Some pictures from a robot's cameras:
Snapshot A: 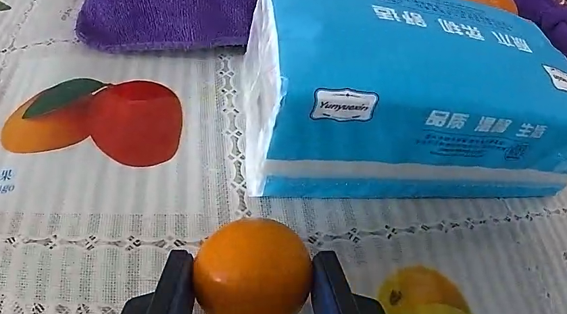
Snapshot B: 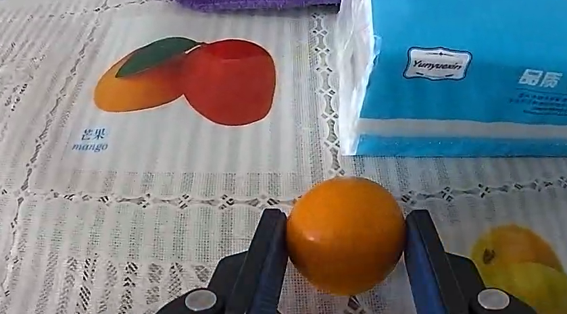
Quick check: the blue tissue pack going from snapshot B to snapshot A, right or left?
Left.
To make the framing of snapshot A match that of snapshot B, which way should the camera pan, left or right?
Left.
